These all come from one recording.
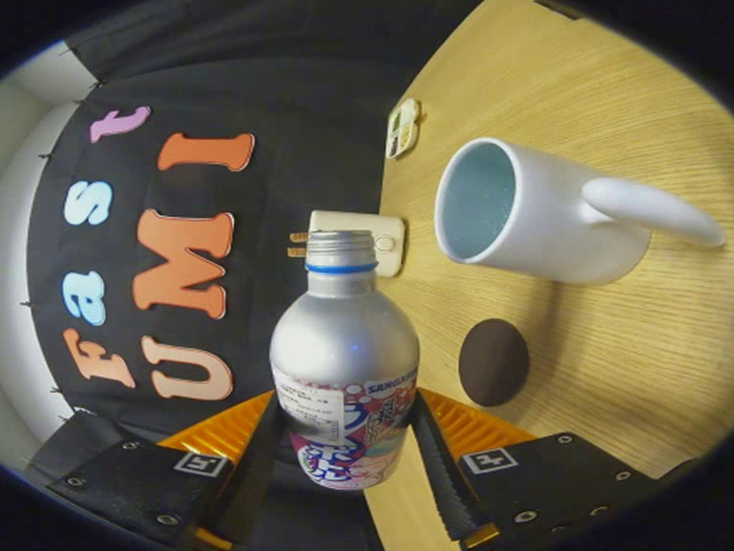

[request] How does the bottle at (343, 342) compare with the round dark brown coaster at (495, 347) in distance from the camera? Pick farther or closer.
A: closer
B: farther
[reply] A: closer
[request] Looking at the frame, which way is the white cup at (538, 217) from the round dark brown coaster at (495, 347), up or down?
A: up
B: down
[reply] A: up
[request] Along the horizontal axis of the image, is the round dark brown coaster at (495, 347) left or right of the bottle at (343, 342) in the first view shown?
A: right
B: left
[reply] A: right
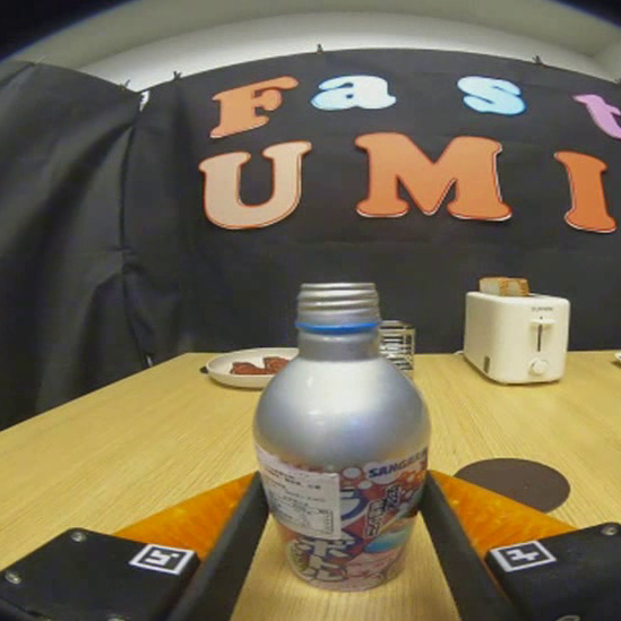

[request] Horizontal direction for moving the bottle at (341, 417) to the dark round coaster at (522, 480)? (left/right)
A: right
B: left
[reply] A: right
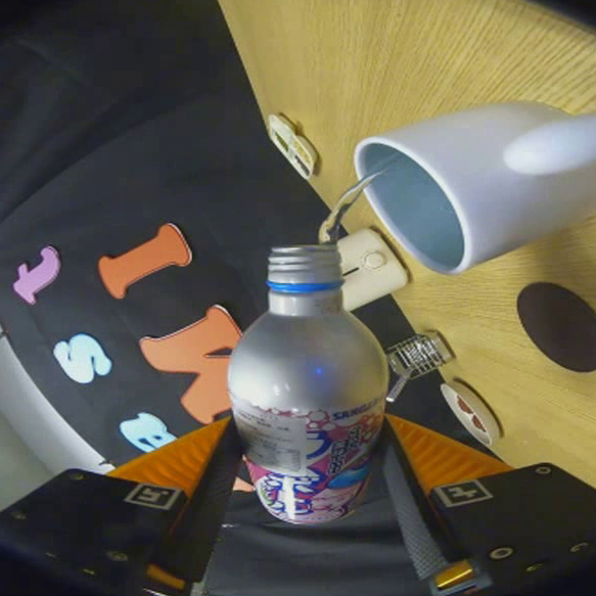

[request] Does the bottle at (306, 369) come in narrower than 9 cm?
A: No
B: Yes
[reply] B: Yes
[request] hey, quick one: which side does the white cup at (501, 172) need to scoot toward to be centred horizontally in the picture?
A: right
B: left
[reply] B: left
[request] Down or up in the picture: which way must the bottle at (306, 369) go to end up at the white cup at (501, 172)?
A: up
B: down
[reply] A: up
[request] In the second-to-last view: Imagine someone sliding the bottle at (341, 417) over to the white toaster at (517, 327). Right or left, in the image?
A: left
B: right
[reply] B: right
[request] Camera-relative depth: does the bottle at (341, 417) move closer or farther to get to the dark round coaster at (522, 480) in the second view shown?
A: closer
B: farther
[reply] B: farther
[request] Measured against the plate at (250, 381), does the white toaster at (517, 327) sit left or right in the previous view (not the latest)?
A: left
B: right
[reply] B: right
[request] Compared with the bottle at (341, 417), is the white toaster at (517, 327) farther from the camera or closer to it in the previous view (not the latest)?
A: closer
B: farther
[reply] B: farther
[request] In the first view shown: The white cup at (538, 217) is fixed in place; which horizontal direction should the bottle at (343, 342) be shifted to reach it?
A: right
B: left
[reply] A: right
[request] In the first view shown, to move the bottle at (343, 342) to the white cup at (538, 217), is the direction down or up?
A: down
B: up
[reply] B: up
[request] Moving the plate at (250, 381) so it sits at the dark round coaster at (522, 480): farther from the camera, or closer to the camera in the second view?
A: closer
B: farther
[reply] A: closer
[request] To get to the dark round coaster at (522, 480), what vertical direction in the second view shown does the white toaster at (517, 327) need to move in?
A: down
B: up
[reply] A: down
